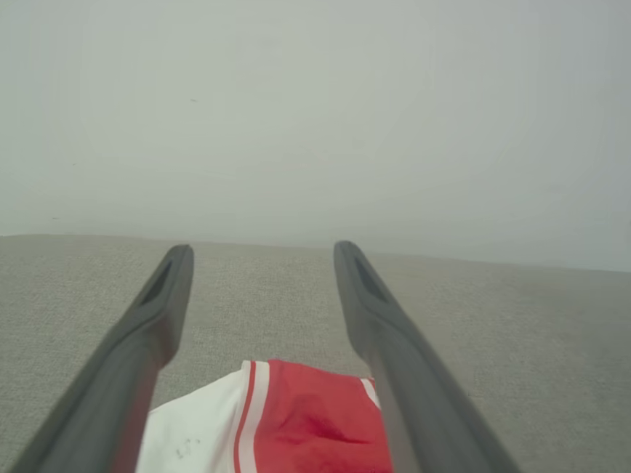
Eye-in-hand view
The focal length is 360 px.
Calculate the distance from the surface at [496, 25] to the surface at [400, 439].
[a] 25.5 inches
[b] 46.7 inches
a
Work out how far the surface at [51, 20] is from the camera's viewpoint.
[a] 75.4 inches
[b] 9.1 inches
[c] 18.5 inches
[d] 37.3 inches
c
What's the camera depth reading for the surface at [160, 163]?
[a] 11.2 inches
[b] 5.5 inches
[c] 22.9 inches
c
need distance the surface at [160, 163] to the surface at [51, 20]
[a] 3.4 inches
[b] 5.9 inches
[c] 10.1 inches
c
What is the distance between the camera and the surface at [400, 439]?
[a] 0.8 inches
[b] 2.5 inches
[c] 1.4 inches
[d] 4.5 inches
b
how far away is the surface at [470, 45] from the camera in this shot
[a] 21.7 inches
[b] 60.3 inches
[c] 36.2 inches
a
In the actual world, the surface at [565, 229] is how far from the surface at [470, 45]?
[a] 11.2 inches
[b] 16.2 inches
b
